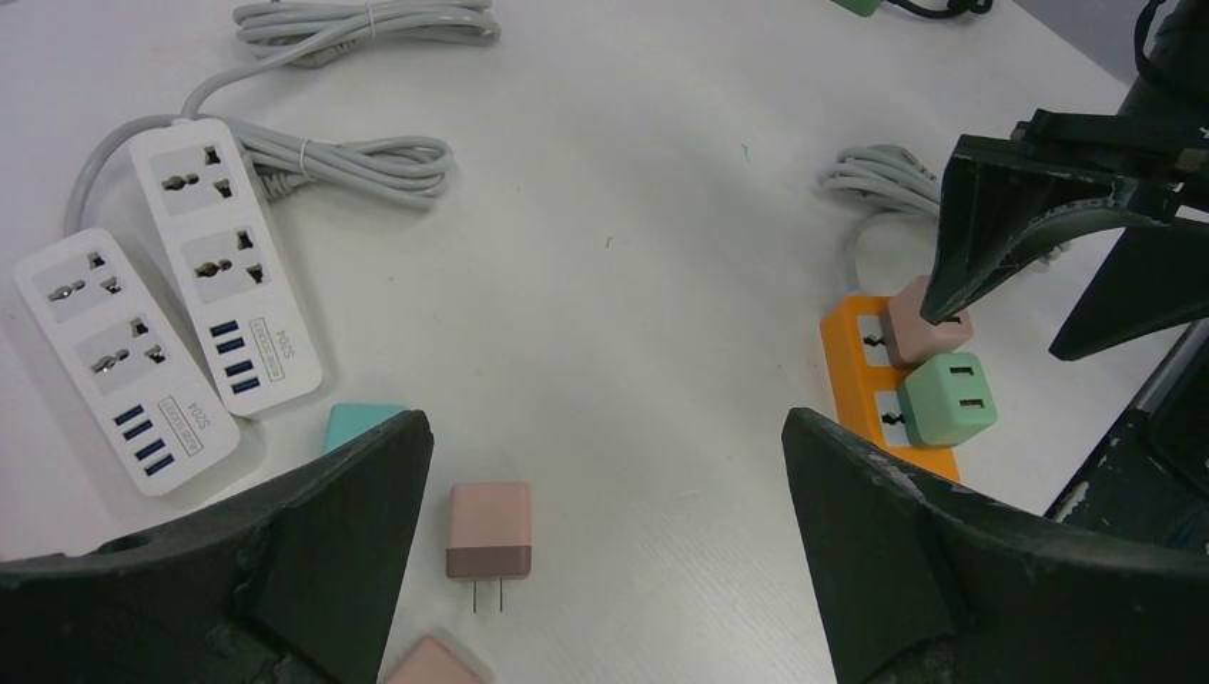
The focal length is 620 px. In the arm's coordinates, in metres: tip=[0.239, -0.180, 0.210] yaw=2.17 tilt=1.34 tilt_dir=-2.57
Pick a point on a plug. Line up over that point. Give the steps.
Plug: pixel (945, 399)
Where the gripper would land: (569, 543)
Offset right in the picture ≈ 0.186 m
Offset up in the picture ≈ 0.062 m
Picture right, in the arm's axes = (cos(yaw), sin(yaw)) = (cos(2.17), sin(2.17)) = (-0.564, 0.826)
Picture up, in the arm's axes = (-sin(yaw), cos(yaw)) = (-0.826, -0.564)
Move = offset right · picture right + offset up · picture up = 0.186 · (-0.564, 0.826) + 0.062 · (-0.826, -0.564) = (-0.156, 0.119) m
New position = tip + move = (0.239, -0.180) + (-0.156, 0.119) = (0.083, -0.061) m
Distance to move = √((-0.156)² + 0.119²) = 0.196 m
Lined up to begin with (within 0.02 m)? 0.196 ≥ 0.02, so no
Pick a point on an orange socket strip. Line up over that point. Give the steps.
Orange socket strip: pixel (867, 381)
Where the gripper would land: (569, 543)
Offset right in the picture ≈ 0.170 m
Offset up in the picture ≈ 0.088 m
Picture right, in the arm's axes = (cos(yaw), sin(yaw)) = (cos(2.17), sin(2.17)) = (-0.564, 0.826)
Picture up, in the arm's axes = (-sin(yaw), cos(yaw)) = (-0.826, -0.564)
Move = offset right · picture right + offset up · picture up = 0.170 · (-0.564, 0.826) + 0.088 · (-0.826, -0.564) = (-0.169, 0.091) m
New position = tip + move = (0.239, -0.180) + (-0.169, 0.091) = (0.070, -0.089) m
Distance to move = √((-0.169)² + 0.091²) = 0.192 m
Lined up to begin with (within 0.02 m)? 0.192 ≥ 0.02, so no
